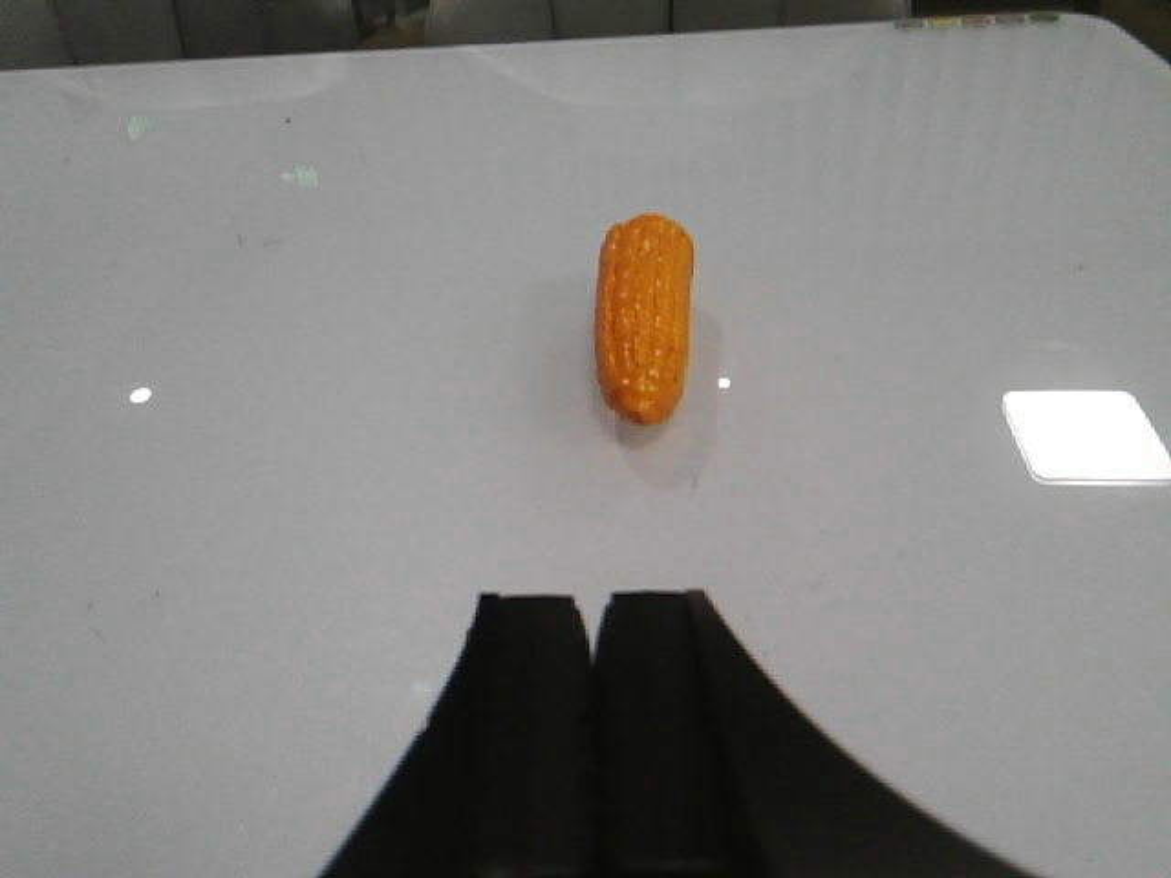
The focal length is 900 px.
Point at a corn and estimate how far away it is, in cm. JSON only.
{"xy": [648, 255], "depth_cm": 41.0}
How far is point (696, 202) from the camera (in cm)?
55.1
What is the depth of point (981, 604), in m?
0.297
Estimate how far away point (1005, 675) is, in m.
0.276
